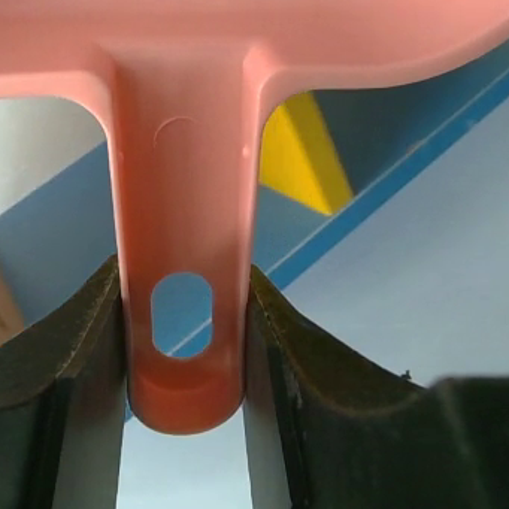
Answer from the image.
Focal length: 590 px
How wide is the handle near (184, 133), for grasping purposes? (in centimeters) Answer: 2.5 centimeters
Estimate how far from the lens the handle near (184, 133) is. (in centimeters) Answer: 10.3 centimeters
